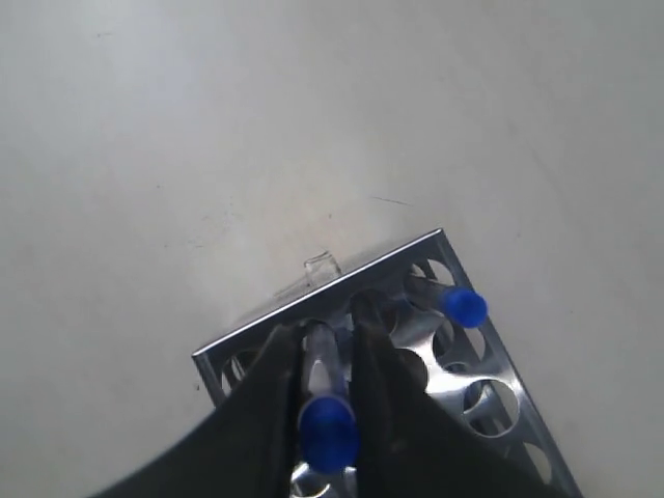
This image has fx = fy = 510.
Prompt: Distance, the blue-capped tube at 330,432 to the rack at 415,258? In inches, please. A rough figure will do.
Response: 5 inches

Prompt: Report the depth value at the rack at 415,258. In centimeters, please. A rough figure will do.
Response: 20 centimeters

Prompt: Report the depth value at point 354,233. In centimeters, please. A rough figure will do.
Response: 29 centimeters

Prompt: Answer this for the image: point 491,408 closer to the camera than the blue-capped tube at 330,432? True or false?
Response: False

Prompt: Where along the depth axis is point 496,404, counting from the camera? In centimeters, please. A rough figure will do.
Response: 20 centimeters

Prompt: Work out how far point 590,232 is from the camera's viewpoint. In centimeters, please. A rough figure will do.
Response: 30 centimeters

